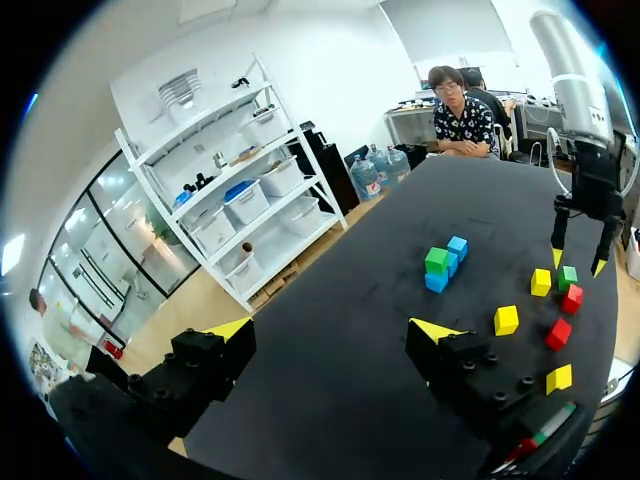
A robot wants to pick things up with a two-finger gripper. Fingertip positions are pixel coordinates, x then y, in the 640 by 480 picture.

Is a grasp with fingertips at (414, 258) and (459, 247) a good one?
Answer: No

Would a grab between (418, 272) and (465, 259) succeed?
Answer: Yes

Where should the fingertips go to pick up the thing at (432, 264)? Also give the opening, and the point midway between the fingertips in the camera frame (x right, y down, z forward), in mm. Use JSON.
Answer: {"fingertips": [[416, 269], [466, 262]], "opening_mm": 89, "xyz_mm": [185, 36, 313]}

